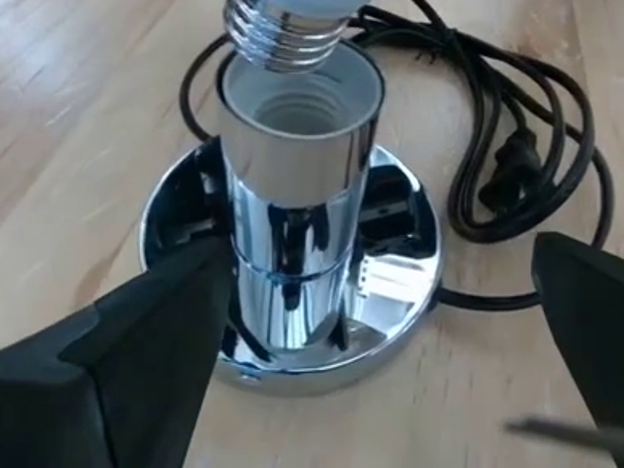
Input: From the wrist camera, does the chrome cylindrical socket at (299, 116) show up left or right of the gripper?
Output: left
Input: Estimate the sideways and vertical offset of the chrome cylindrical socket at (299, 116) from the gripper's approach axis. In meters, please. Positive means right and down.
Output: [-0.019, -0.029]
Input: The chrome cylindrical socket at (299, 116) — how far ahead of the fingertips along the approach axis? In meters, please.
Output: 0.015
